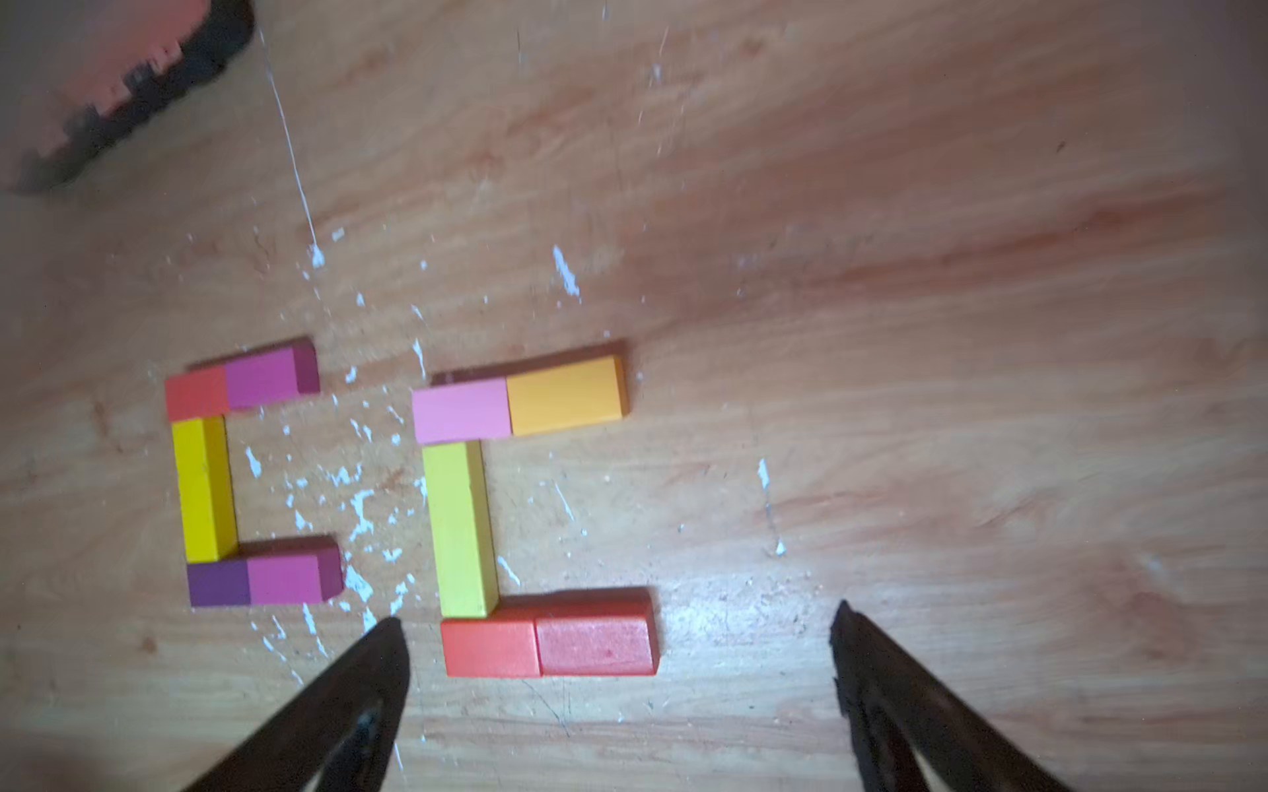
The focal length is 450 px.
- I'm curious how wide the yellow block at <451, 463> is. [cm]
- 3.3 cm
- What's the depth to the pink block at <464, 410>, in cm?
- 24.3 cm
